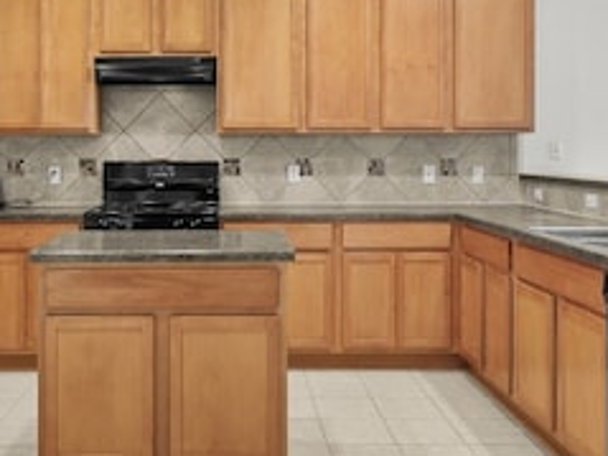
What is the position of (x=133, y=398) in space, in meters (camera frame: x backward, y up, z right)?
(-2.87, -0.62, -0.64)

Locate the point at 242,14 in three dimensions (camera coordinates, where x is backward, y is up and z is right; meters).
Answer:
(-4.79, 1.40, -0.40)

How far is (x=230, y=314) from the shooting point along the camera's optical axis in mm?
2875

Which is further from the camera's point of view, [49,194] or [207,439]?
[49,194]

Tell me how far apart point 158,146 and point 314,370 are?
72.6 inches

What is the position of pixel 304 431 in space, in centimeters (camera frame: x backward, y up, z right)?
(-373, -95, -1)

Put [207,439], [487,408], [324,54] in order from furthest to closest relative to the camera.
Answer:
[324,54] > [487,408] > [207,439]

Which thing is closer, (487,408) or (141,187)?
(487,408)

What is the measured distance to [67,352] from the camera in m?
2.83

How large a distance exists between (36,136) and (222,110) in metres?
1.35

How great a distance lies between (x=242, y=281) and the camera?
2868mm

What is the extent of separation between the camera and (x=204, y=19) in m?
4.78

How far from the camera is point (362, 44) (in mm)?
4869

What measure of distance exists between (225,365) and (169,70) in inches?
97.7

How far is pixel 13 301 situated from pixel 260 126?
188cm

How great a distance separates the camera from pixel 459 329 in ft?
15.5

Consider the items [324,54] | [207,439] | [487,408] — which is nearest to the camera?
[207,439]

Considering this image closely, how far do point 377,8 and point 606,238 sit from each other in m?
2.13

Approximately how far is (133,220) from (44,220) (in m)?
0.56

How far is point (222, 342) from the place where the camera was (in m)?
2.88

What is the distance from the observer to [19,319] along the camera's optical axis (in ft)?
15.2

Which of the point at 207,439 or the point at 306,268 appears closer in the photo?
the point at 207,439

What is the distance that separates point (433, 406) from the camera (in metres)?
4.16
